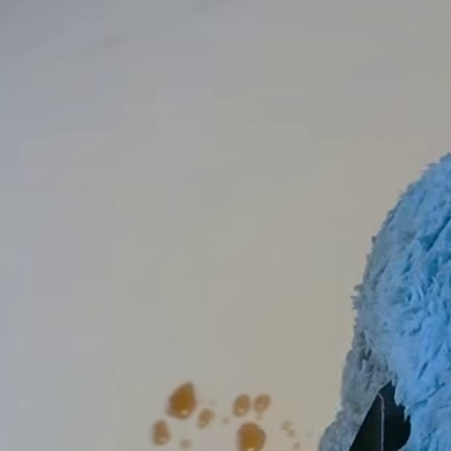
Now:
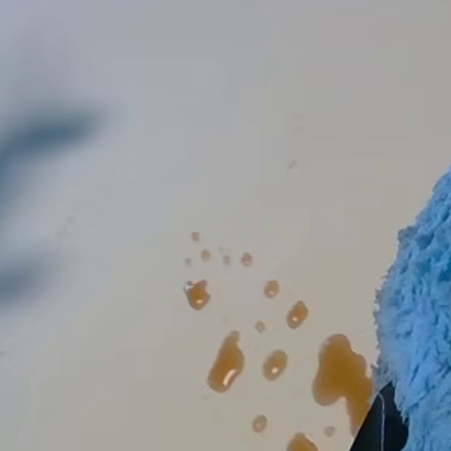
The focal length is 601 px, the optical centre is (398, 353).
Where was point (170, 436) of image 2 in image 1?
out of view
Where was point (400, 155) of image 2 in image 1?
out of view
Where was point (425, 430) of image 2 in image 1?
moved
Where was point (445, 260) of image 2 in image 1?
moved
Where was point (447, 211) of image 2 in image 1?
moved
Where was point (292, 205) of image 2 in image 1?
out of view
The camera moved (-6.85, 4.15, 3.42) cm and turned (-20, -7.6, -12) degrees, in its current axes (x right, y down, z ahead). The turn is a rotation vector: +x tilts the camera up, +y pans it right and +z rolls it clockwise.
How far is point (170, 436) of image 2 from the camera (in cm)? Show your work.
Match in image 1: out of view, so can't triangulate
Depth ≈ 18.6 cm
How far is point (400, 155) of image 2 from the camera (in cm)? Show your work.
Match in image 1: out of view, so can't triangulate
Depth ≈ 17.8 cm
